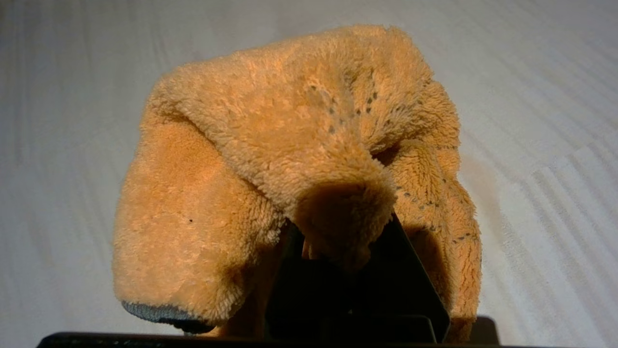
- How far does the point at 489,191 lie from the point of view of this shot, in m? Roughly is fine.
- Estimated at 0.15 m.
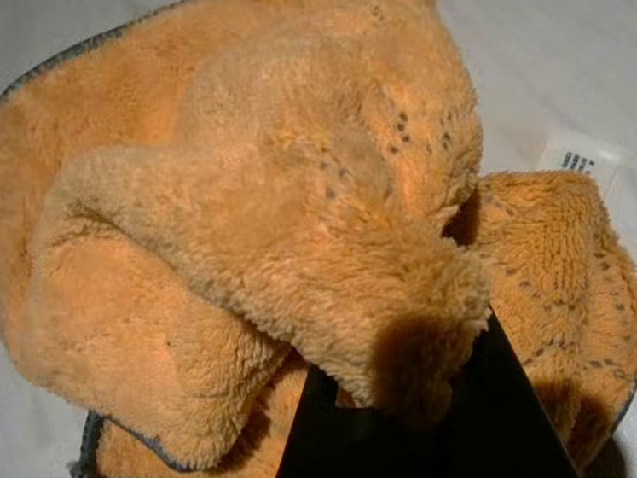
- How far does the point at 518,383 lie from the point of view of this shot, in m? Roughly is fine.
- Estimated at 0.09 m.
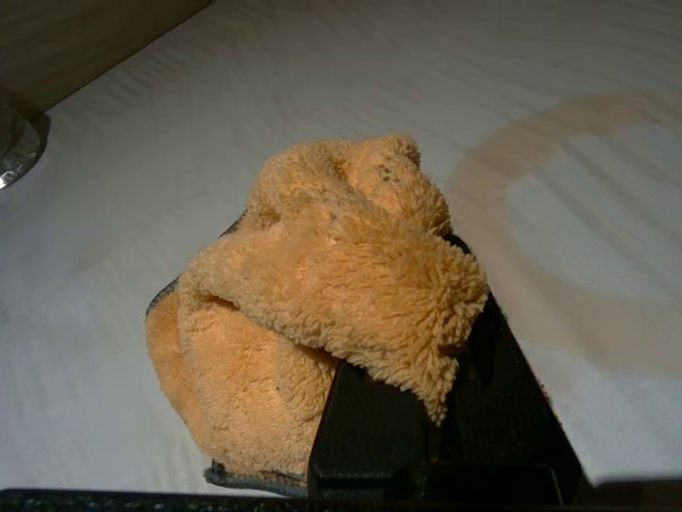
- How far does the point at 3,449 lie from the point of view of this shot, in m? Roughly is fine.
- Estimated at 0.22 m.
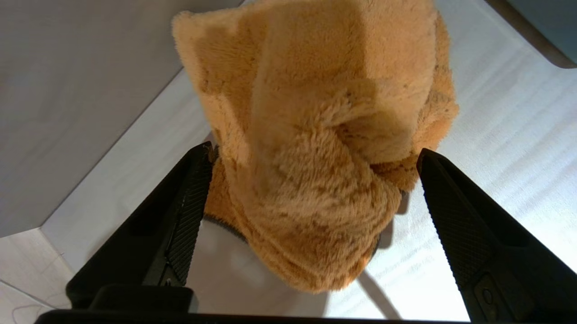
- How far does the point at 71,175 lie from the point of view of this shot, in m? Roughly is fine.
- Estimated at 0.20 m.
